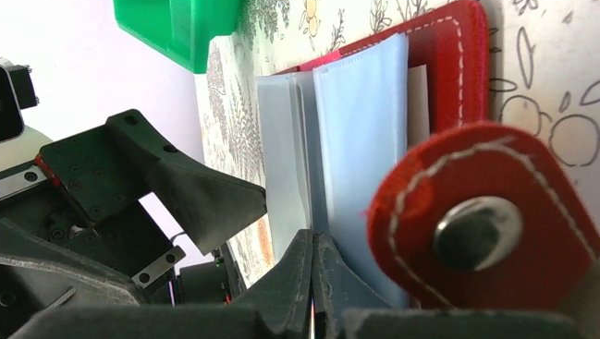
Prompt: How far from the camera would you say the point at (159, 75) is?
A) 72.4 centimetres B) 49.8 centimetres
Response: A

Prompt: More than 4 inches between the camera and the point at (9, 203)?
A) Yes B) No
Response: A

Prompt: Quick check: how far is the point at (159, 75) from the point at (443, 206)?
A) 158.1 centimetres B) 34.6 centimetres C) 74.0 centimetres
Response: C

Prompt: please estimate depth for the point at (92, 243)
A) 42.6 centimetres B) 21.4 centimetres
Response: B

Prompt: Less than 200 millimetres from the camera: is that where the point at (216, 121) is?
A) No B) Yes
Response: A

